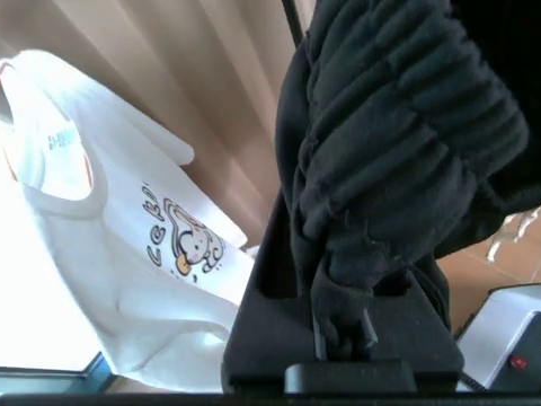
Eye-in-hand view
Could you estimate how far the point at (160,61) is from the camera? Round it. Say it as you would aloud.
seventy-four centimetres
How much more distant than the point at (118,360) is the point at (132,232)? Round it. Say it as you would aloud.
sixteen centimetres
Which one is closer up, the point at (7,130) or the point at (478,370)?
the point at (7,130)
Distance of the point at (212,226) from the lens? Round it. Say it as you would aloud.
eighty-nine centimetres
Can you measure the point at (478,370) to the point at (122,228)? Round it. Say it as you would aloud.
eighty-three centimetres
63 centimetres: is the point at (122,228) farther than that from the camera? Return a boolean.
false
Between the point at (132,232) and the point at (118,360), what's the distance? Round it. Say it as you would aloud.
nineteen centimetres
